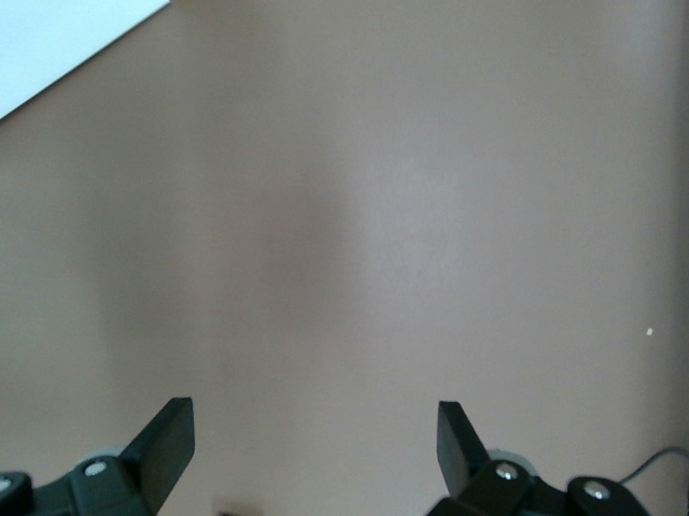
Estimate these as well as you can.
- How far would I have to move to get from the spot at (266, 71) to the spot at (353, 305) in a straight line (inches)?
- ~11.4 inches
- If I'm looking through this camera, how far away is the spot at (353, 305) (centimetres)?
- ~49.7 centimetres
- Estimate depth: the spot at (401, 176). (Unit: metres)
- ~0.478 metres
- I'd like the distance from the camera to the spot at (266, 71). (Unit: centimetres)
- ~47.3 centimetres
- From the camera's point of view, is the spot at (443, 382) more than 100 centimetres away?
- no
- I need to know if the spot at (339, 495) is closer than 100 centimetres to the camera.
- yes
